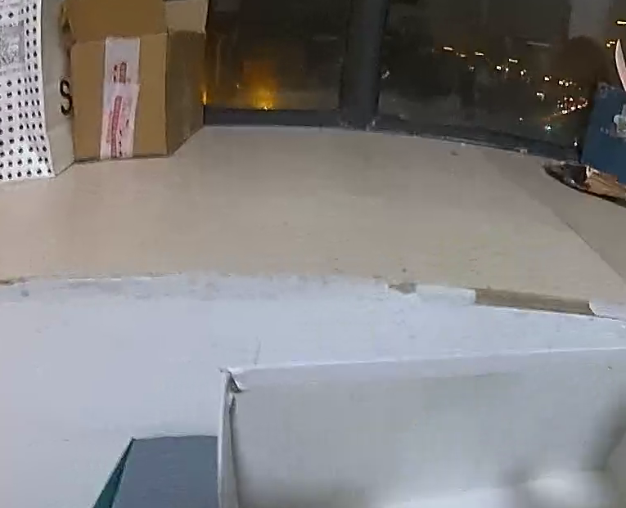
the spot at pixel 42,173 range from camera:
53.5 centimetres
estimated 3D distance, the spot at pixel 370,93 to the spot at pixel 450,248:
49.4 centimetres
more distant of the spot at pixel 370,93 / the spot at pixel 138,203:
The spot at pixel 370,93
the spot at pixel 6,173 vs the spot at pixel 149,277 nearer:
The spot at pixel 149,277
